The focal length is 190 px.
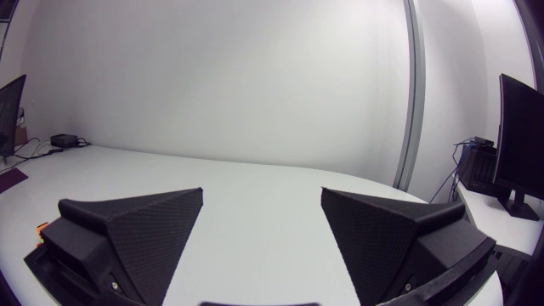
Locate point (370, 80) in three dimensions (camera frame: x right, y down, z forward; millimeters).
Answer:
(466, -278, 734)

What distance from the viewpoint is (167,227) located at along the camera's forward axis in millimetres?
70

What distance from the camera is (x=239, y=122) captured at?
0.778m

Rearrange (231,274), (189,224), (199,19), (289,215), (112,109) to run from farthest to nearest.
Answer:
1. (112,109)
2. (199,19)
3. (289,215)
4. (231,274)
5. (189,224)

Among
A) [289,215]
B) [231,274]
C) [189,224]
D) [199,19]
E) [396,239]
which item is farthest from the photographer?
[199,19]

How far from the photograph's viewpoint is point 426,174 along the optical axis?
72.0cm

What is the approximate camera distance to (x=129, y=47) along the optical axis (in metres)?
0.682

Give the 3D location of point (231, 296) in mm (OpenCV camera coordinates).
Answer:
(-45, 208, 200)

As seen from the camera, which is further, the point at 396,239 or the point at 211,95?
the point at 211,95

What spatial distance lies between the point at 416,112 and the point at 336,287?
0.619 meters

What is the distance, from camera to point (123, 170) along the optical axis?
554 millimetres

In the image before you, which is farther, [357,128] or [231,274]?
[357,128]

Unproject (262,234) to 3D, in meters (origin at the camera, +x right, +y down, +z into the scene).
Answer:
(-0.005, 0.179, 0.352)

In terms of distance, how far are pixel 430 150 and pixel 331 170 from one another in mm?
542

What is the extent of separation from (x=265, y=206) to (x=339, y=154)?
19.34 inches

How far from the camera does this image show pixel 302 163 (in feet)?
2.685

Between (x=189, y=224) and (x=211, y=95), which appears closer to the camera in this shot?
(x=189, y=224)

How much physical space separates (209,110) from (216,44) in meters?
0.275

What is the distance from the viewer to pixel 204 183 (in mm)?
563

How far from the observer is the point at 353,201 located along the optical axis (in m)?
0.077

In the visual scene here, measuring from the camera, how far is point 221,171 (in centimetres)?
67.8

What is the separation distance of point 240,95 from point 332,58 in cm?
41.6

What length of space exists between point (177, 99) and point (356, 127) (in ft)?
2.574
